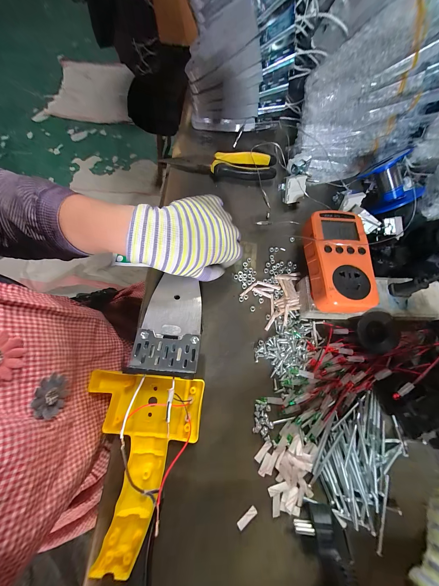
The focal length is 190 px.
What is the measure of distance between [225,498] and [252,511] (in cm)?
3.1

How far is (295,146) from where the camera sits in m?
0.34

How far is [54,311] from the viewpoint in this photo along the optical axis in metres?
0.20

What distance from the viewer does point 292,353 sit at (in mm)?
250

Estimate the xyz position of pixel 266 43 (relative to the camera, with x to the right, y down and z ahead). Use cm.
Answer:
(6.3, -33.4, 25.9)

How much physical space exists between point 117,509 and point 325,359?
264mm

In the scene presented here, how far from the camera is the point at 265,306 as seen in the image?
27.2 centimetres

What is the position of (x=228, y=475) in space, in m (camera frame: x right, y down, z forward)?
(0.010, 0.205, 0.218)

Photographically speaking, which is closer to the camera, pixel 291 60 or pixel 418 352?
pixel 418 352

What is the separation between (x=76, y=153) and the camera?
4.116 ft

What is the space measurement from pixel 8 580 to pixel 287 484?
0.759 ft

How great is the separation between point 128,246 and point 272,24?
337 mm

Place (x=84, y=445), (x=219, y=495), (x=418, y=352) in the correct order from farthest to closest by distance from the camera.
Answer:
(x=418, y=352), (x=219, y=495), (x=84, y=445)

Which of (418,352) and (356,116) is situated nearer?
(418,352)

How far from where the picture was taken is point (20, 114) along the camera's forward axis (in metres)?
1.27

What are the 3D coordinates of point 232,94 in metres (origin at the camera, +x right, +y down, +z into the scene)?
(0.021, -0.321, 0.312)

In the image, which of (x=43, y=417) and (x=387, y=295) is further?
(x=387, y=295)

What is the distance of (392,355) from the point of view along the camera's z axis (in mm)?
244

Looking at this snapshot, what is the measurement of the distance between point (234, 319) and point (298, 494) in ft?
0.66

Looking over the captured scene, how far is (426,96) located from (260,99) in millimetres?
219

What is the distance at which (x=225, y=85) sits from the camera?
299 millimetres

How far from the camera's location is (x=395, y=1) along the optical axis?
212 millimetres

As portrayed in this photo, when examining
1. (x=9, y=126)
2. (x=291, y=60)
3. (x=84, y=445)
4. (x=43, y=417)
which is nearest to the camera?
(x=43, y=417)
